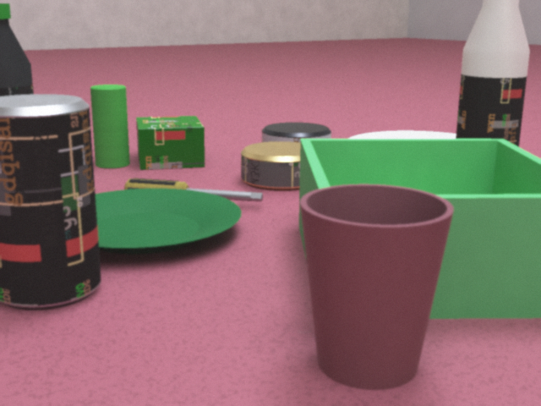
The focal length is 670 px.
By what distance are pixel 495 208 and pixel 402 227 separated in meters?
0.12

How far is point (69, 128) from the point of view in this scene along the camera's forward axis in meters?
0.38

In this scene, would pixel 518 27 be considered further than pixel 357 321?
Yes

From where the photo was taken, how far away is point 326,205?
34.9cm

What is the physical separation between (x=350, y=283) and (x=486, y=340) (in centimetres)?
11.5

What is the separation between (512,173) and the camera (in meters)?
0.51

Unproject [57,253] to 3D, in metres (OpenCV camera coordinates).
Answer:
(-0.125, 0.030, 0.395)

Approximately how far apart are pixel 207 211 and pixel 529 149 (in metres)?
0.50

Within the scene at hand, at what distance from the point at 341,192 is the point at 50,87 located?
1274 millimetres

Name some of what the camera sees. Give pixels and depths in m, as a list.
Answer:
- cup (373, 278): 0.299 m
- plate (160, 219): 0.565 m
- cylinder (110, 126): 0.741 m
- can (271, 166): 0.660 m

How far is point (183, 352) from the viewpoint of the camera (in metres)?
0.36

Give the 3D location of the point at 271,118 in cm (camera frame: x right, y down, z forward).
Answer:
(0.2, -13.7, 109.8)

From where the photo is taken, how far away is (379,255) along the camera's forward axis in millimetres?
294

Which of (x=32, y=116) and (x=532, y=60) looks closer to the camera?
(x=32, y=116)

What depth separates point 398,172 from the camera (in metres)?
0.55

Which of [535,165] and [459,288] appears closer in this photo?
[459,288]

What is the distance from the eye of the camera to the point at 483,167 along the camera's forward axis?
1.791 feet

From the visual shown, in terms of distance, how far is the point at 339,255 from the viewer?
0.30m
